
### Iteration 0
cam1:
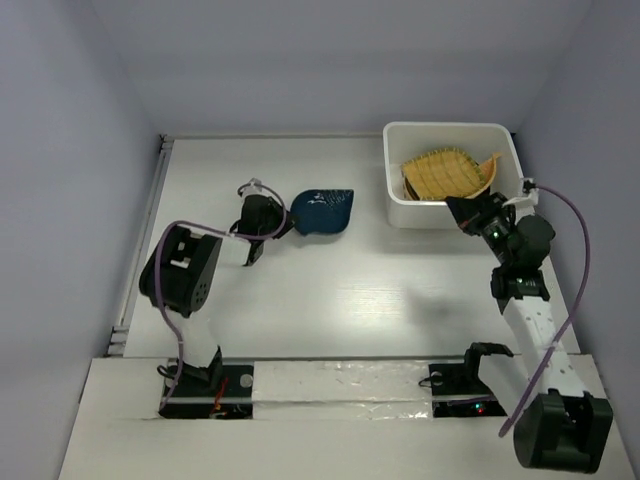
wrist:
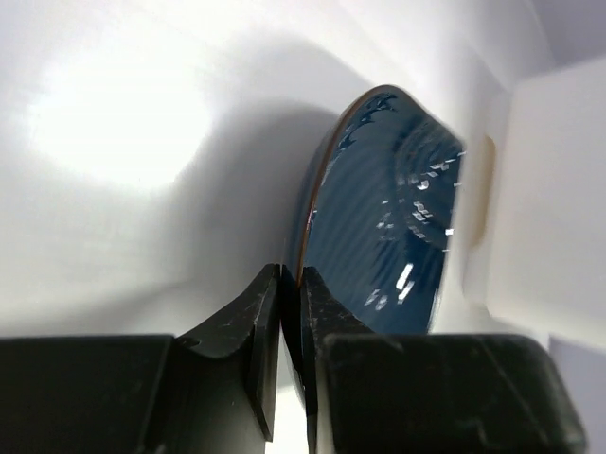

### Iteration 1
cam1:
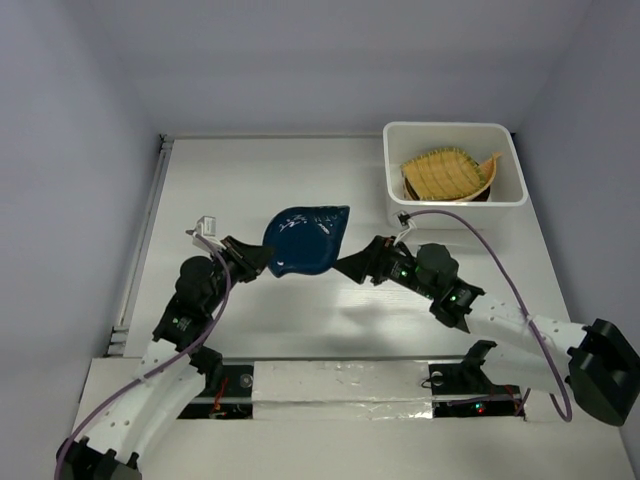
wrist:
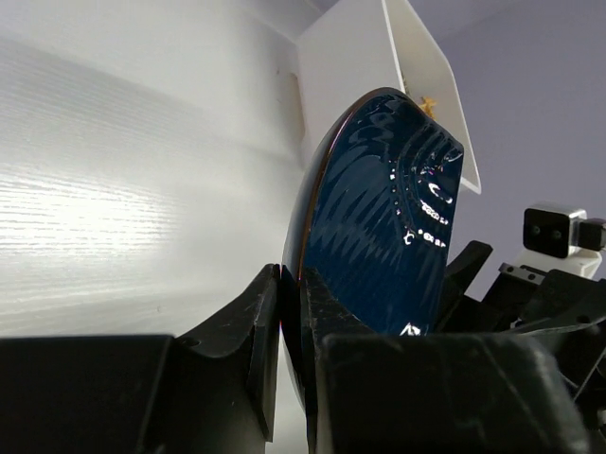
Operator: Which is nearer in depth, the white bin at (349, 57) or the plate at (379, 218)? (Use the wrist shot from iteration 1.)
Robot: the plate
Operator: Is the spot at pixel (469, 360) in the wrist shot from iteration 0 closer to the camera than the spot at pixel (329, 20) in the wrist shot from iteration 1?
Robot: yes
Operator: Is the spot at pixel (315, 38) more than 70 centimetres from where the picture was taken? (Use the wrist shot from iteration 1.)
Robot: no
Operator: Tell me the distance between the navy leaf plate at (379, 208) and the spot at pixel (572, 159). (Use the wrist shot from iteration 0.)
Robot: 20.3 centimetres
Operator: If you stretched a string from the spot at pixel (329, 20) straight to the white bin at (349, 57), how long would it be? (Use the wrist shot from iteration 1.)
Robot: 7.6 centimetres
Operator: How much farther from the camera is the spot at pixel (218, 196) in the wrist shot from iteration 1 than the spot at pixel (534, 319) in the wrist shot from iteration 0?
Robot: 7.1 centimetres
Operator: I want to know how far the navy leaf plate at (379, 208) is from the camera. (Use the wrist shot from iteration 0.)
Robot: 19.8 centimetres
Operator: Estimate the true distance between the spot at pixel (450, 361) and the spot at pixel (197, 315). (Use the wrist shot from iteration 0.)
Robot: 13.7 centimetres
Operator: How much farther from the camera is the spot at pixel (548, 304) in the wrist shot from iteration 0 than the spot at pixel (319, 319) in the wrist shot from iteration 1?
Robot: 20.4 centimetres
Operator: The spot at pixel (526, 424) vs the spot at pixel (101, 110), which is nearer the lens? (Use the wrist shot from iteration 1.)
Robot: the spot at pixel (526, 424)
